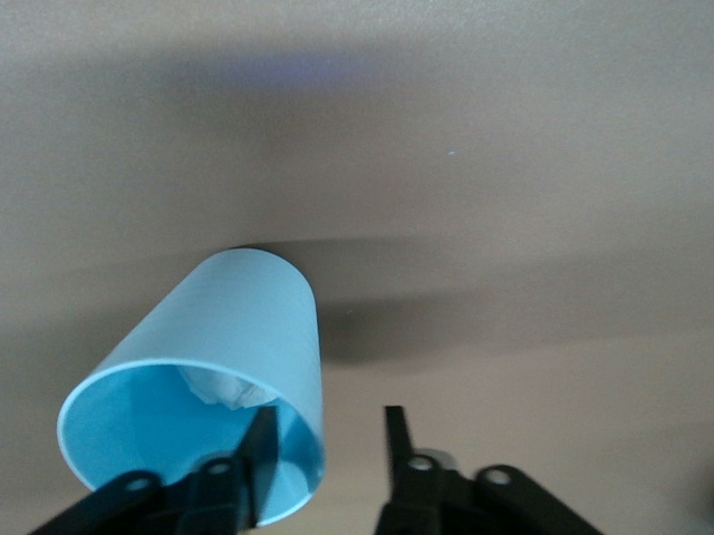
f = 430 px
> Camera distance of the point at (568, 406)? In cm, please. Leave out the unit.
23.0
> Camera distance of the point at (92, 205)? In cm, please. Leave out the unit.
17.5
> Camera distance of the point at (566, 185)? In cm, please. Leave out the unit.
16.9
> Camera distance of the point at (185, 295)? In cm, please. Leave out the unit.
14.3
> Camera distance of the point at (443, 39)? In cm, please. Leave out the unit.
14.4
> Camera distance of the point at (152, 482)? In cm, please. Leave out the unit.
10.8
